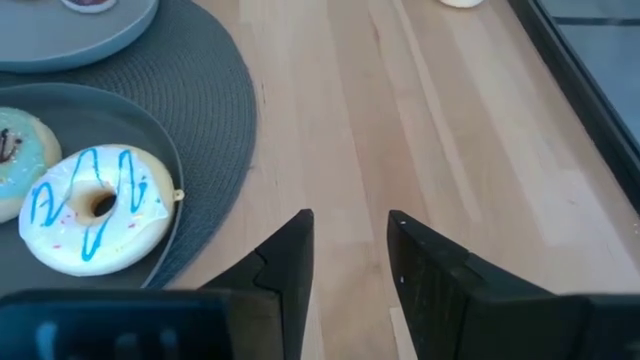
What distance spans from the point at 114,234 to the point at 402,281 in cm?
16.1

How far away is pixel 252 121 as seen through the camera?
0.27 m

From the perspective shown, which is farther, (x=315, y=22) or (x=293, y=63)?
(x=315, y=22)

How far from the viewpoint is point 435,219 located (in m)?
0.25

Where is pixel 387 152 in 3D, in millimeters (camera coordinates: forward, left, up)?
(275, -57, 24)

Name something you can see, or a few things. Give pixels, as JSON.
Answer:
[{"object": "grey plate", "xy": [160, 150]}]

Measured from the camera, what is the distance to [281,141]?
0.874 feet

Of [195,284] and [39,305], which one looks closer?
[39,305]

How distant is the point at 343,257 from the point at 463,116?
183 millimetres

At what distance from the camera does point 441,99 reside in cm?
31.2

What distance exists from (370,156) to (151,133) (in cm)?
17.0

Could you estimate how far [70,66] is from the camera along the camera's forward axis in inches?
10.27

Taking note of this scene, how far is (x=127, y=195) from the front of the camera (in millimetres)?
187

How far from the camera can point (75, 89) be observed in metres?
0.24

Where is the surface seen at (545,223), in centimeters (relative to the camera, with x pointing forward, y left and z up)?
(26.1, -18.3, -3.5)

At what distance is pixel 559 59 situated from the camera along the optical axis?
346mm

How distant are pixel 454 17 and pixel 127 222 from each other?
0.40 metres
